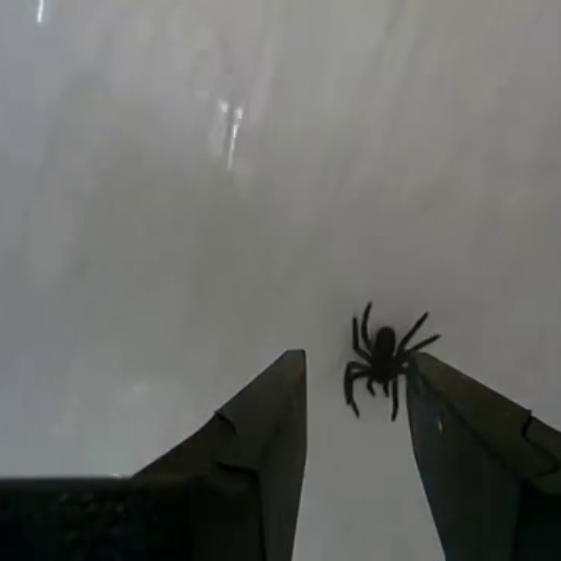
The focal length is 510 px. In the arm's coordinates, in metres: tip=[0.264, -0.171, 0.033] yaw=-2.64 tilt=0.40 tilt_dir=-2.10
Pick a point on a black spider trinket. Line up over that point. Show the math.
Black spider trinket: at (382, 362)
Going straight down, the gripper lands at: (306, 336)
Error right in the picture ≈ 0.024 m
Error up in the picture ≈ -0.010 m
Picture right, in the arm's axes = (cos(yaw), sin(yaw)) = (cos(-2.64), sin(-2.64)) = (-0.877, -0.481)
Picture up, in the arm's axes = (-sin(yaw), cos(yaw)) = (0.481, -0.877)
Move = error right × picture right + error up × picture up = 0.024 × (-0.877, -0.481) + (-0.010) × (0.481, -0.877) = (-0.026, -0.003) m
Target = tip + move = (0.264, -0.171) + (-0.026, -0.003) = (0.238, -0.174) m
Length of the move = √((-0.026)² + (-0.003)²) = 0.026 m
Lined up before the move (within 0.02 m)? 0.026 ≥ 0.02, so no
